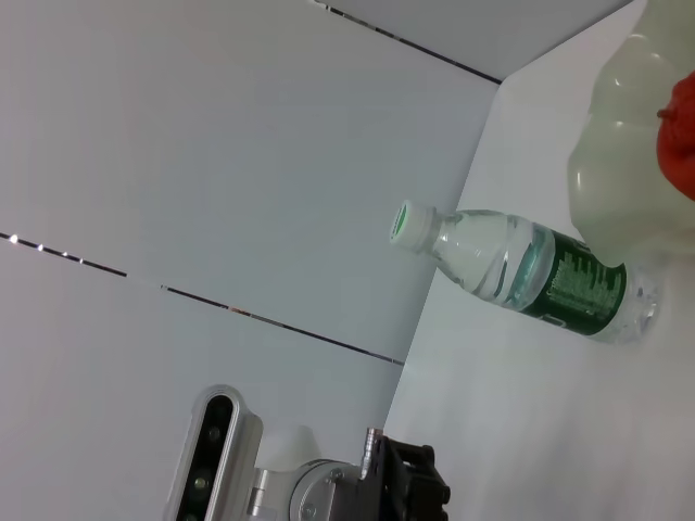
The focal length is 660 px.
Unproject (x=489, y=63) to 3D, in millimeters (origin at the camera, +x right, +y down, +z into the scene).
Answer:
(170, -252, 839)

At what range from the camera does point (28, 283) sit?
0.786 meters

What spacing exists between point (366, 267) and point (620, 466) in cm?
49.3

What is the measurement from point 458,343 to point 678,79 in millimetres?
350

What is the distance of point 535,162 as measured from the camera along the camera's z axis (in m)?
0.684

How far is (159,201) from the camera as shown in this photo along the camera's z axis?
2.650 ft

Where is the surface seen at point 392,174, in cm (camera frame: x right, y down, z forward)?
(5.0, -11.6, 86.4)

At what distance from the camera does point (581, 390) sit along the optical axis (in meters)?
0.478

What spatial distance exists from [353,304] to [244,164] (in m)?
0.228

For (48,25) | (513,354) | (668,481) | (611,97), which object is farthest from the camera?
(48,25)

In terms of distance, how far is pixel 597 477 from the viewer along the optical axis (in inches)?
16.89

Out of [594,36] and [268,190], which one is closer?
[594,36]

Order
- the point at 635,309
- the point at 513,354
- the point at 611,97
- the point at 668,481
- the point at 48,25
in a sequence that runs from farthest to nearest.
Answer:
1. the point at 48,25
2. the point at 513,354
3. the point at 611,97
4. the point at 635,309
5. the point at 668,481

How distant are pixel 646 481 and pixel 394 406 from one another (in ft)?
1.558

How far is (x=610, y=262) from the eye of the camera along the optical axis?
1.345 ft

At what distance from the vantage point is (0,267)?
0.779 metres

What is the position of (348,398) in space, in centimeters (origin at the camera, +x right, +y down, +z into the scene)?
(-0.9, 18.2, 87.5)

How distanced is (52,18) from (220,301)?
38.3 centimetres

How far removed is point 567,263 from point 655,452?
0.121m

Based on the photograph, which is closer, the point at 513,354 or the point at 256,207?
the point at 513,354

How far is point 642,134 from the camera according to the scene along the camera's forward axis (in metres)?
0.472

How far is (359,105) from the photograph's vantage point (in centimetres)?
84.7
